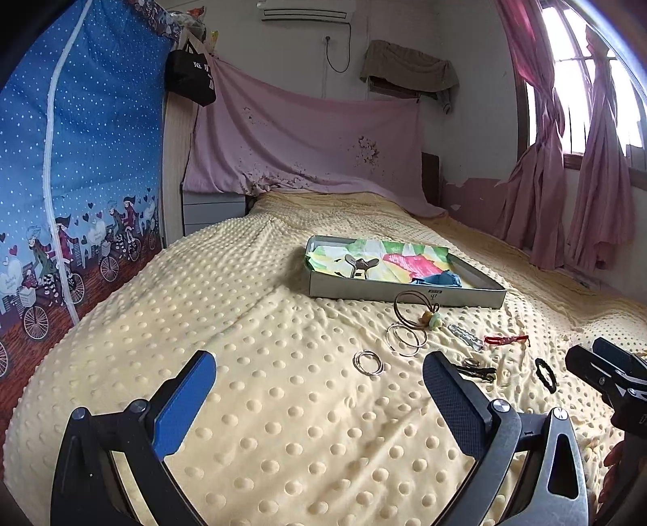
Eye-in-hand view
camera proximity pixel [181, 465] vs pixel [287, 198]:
Pixel [181, 465]
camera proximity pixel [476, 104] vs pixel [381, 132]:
Pixel [476, 104]
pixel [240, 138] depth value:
1.43 m
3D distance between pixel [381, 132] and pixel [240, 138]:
1.06 m
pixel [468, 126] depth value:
1.34 m
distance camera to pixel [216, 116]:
1.32 m
